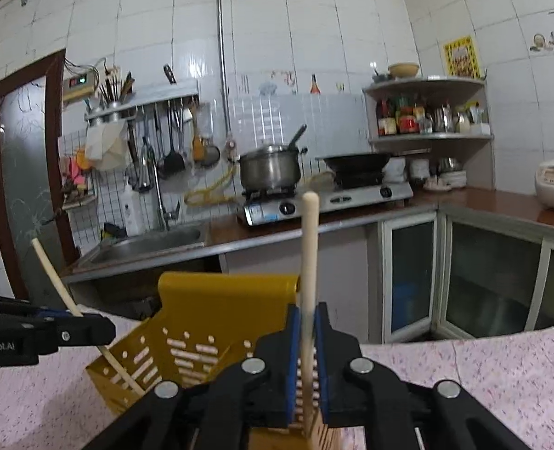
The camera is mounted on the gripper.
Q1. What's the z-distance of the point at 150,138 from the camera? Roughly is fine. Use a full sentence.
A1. The distance from the camera to the point at 150,138 is 1.2 m.

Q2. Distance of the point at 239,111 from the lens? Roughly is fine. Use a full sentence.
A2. Looking through the camera, the point at 239,111 is about 1.3 m away.

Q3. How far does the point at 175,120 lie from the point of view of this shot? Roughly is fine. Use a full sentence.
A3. The distance between the lens and the point at 175,120 is 1.2 m.

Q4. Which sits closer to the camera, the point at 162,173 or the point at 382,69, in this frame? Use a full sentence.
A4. Of the two, the point at 162,173 and the point at 382,69, the one nearest the camera is the point at 162,173.

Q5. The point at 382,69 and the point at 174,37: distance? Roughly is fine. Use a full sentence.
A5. The distance separating the point at 382,69 and the point at 174,37 is roughly 1.3 m.

